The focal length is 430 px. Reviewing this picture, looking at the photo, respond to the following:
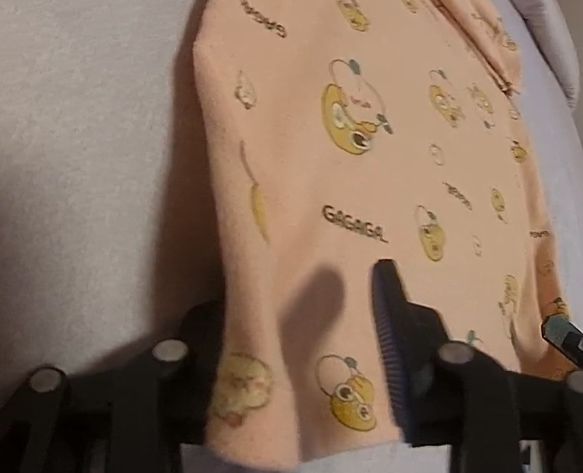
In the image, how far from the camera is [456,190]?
20.5 cm

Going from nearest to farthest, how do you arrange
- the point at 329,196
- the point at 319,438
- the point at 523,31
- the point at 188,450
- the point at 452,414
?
the point at 452,414 → the point at 188,450 → the point at 319,438 → the point at 329,196 → the point at 523,31

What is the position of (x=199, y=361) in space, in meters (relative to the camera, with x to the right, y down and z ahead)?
(-0.019, 0.026, 0.081)

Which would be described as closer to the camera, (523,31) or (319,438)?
(319,438)

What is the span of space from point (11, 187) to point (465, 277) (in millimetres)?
187

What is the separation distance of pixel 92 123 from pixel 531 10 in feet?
2.66

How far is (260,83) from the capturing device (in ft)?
0.41

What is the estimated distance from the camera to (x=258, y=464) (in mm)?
70

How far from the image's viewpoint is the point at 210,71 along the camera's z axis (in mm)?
106

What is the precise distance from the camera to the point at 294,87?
135mm

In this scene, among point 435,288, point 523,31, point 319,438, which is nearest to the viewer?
point 319,438

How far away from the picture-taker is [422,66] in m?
0.21

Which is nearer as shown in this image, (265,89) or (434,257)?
(265,89)

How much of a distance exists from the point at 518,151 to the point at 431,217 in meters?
0.20

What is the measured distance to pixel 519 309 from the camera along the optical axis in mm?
243

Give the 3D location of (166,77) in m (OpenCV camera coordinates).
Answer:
(-0.034, -0.041, 0.104)

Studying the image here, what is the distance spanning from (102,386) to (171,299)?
29mm

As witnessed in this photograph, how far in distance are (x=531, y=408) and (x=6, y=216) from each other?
4.17 inches

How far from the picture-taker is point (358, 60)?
168 millimetres

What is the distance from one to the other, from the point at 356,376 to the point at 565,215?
0.47m

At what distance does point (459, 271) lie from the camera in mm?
188

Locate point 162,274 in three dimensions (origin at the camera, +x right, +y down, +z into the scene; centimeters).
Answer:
(-3.0, 0.9, 9.6)

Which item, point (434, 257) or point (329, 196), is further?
point (434, 257)
